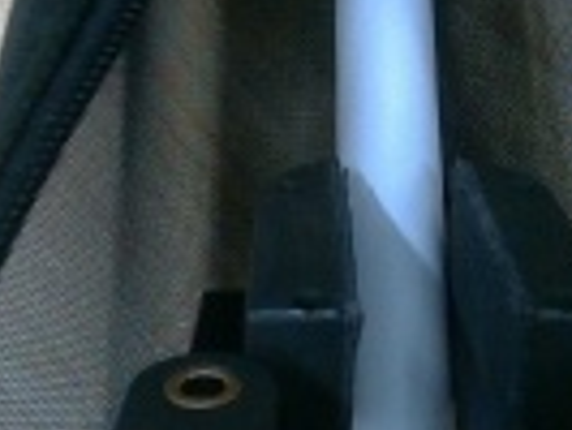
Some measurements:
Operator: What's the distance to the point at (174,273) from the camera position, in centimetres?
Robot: 14.8 centimetres
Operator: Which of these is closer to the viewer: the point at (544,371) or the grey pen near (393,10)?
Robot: the point at (544,371)
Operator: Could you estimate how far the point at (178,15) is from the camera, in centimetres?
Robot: 15.8 centimetres
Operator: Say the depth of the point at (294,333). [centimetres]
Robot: 7.7 centimetres
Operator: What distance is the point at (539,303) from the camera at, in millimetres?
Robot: 75 millimetres
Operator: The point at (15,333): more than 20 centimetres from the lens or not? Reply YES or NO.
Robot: NO
